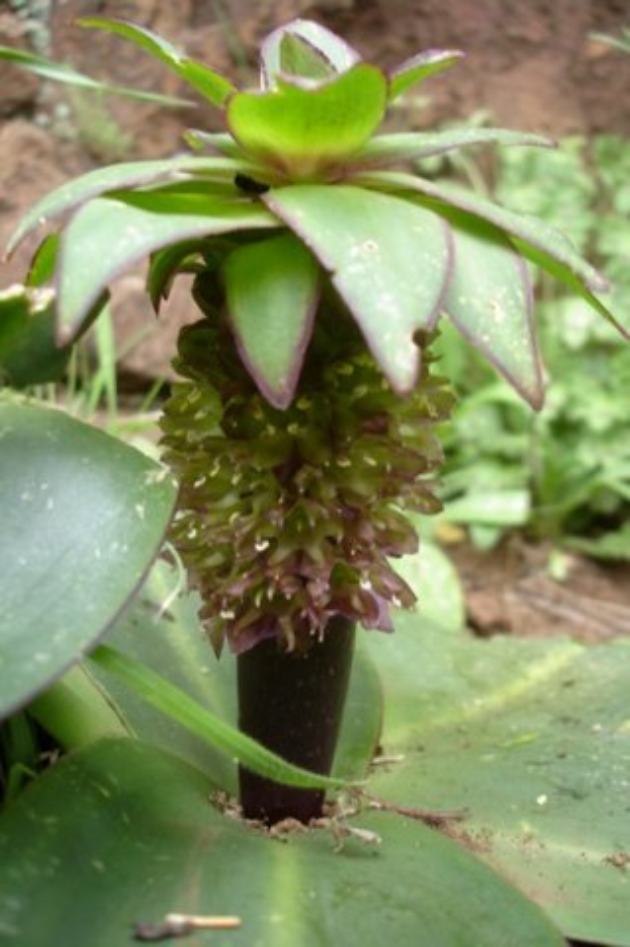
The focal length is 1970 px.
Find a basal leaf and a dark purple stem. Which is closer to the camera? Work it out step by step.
Basal leaf: at (206, 723), depth ~ 50.3 cm
Dark purple stem: at (293, 717), depth ~ 56.9 cm
Comparison: 50.3 < 56.9
Answer: basal leaf
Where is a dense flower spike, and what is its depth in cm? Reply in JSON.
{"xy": [297, 490], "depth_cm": 52.3}
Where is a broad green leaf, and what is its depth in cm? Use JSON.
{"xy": [214, 681], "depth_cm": 64.2}
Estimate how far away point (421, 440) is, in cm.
53.8
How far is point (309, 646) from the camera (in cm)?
55.5
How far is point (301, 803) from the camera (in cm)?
57.4
